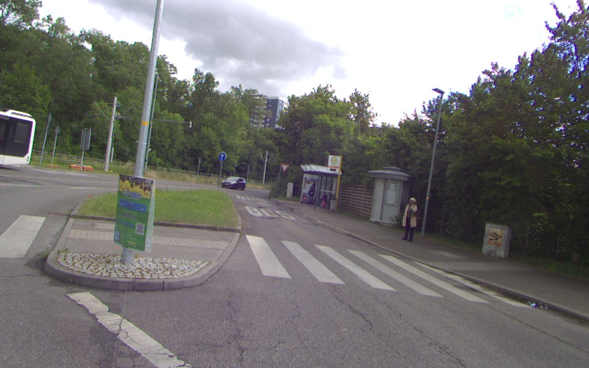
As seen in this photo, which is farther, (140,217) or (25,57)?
(25,57)

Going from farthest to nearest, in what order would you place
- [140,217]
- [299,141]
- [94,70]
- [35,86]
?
1. [94,70]
2. [35,86]
3. [299,141]
4. [140,217]

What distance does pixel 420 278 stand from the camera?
30.5 ft

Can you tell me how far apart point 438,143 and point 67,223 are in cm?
1732

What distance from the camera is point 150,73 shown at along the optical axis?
5641 millimetres

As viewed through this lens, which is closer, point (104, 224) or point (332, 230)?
point (104, 224)

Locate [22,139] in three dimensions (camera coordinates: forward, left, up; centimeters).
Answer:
(2175, 1485, 235)

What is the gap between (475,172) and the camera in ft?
54.5

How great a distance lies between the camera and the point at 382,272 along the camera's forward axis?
9.28 m

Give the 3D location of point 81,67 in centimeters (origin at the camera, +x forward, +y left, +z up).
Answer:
(6557, 3484, 1839)

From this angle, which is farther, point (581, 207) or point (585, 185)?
point (581, 207)

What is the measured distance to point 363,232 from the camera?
53.1ft

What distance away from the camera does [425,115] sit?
22547mm

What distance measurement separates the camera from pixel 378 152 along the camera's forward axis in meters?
23.9

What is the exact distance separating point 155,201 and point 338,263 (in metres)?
4.96

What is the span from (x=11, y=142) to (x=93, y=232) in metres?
17.2

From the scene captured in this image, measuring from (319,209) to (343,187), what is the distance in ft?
7.58

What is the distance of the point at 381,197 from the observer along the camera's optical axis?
1964 centimetres

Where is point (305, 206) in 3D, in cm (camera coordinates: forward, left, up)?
(2776, -76, -151)

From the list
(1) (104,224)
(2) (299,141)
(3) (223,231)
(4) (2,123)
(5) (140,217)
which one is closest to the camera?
(5) (140,217)

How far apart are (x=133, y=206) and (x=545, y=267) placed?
13.2 m

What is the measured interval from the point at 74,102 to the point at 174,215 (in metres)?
73.2

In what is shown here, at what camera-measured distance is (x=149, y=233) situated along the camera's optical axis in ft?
18.6
